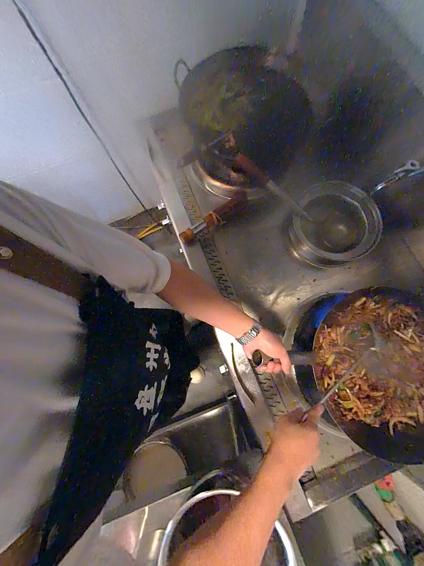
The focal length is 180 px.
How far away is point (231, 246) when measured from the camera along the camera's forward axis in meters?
0.648

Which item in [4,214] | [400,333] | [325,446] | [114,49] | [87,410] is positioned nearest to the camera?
[4,214]

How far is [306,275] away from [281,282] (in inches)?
3.38

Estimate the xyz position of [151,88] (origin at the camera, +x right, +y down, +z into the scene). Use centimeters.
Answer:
(-12.6, -40.3, 38.2)

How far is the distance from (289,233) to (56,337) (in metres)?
0.654

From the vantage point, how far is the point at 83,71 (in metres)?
0.499

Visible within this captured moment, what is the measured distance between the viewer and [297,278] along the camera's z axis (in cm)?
62.5

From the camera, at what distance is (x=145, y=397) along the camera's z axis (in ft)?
0.870

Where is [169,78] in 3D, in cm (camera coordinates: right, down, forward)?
(-7.3, -35.2, 31.8)

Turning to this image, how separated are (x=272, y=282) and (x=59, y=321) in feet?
1.911

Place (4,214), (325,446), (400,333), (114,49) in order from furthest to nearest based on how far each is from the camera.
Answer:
1. (325,446)
2. (400,333)
3. (114,49)
4. (4,214)

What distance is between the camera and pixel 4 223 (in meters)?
0.146

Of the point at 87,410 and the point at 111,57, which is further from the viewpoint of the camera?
the point at 111,57

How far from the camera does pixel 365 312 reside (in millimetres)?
493

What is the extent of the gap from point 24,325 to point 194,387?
3.884 ft

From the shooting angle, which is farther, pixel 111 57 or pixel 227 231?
pixel 227 231

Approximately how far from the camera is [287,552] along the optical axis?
1.137 feet

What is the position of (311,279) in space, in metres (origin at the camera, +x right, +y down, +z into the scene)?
(0.337, -0.012, 0.622)

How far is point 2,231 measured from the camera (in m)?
0.145

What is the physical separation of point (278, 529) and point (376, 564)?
0.820 meters

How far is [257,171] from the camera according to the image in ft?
1.774

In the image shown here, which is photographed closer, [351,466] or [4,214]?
[4,214]

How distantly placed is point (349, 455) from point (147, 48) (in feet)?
3.268
